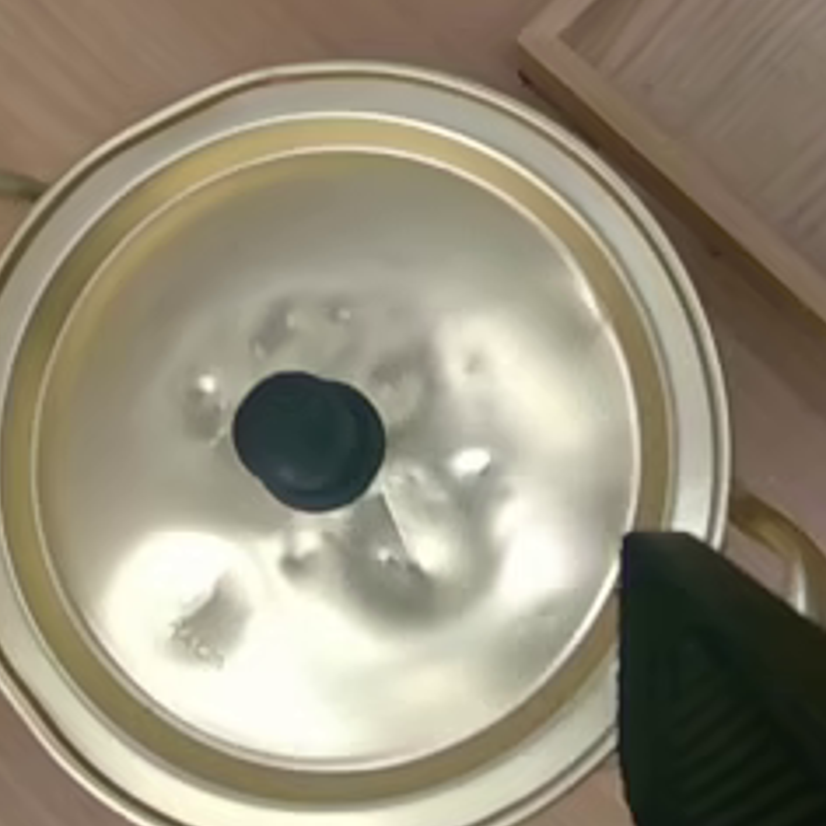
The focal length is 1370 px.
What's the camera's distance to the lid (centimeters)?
approx. 28.9 centimetres

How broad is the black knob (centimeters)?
approx. 3.0 centimetres

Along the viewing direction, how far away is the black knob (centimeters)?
approx. 26.3 centimetres

